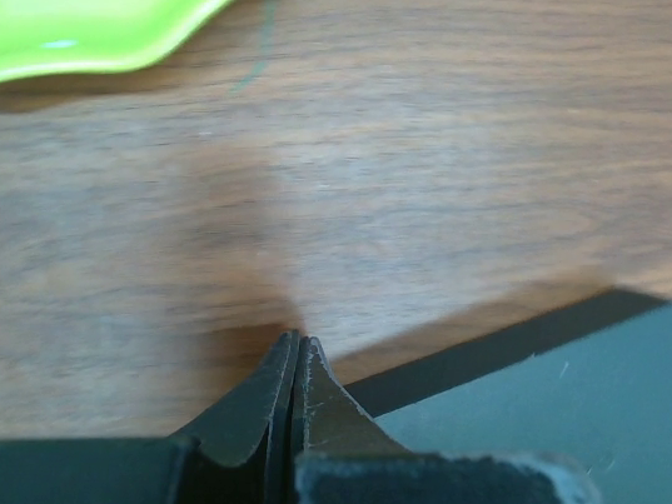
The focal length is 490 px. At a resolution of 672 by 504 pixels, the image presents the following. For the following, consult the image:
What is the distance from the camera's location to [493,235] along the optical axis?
0.167 m

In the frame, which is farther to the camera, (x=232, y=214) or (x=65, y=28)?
(x=232, y=214)

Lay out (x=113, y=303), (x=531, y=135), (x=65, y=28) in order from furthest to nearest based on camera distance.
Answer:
1. (x=531, y=135)
2. (x=113, y=303)
3. (x=65, y=28)

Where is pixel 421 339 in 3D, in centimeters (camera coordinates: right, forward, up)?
(2.9, 16.6, -3.0)

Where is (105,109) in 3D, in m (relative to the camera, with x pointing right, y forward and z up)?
(-0.065, 0.136, 0.040)

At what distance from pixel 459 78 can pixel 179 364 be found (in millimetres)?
126

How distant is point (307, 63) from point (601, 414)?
0.144 m

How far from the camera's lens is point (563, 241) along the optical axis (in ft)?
0.567

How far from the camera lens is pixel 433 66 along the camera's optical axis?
0.506 feet

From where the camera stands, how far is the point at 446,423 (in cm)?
14.4

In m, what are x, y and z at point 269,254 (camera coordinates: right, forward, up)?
(-0.021, 0.151, -0.001)

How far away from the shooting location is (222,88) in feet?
0.465

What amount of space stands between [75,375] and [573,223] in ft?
0.562

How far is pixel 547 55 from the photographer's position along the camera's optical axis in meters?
0.162

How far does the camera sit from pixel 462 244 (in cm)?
16.5

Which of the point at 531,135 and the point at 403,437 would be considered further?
the point at 531,135

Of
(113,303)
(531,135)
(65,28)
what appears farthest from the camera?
(531,135)

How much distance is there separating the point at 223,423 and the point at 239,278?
73mm

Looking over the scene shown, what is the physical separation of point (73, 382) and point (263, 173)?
3.36 inches

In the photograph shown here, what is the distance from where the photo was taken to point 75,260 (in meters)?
0.139

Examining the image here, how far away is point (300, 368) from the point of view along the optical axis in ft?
0.373

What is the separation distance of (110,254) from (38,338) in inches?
1.29

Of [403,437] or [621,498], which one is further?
[621,498]
